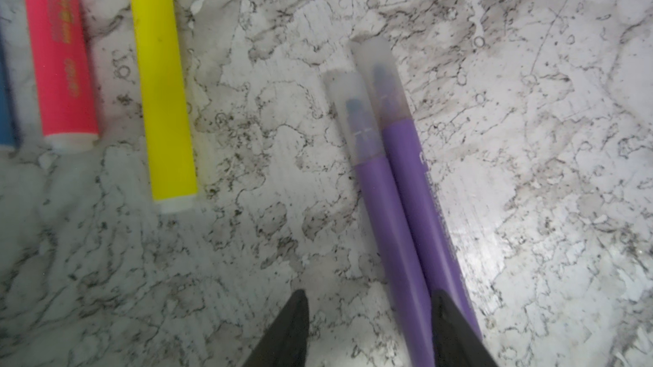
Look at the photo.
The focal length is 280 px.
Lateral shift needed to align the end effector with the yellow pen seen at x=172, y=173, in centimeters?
left by 7.6
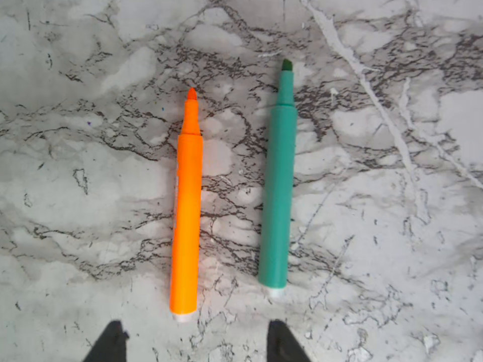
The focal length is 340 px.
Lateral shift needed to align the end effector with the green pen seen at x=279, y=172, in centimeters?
right by 4.8
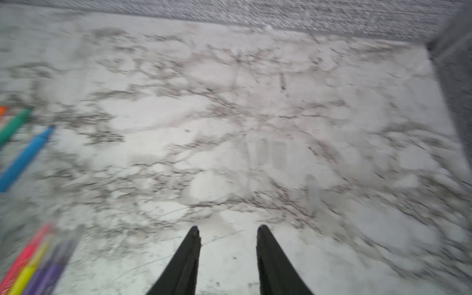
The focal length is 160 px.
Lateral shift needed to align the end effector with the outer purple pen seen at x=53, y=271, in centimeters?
left by 22.7
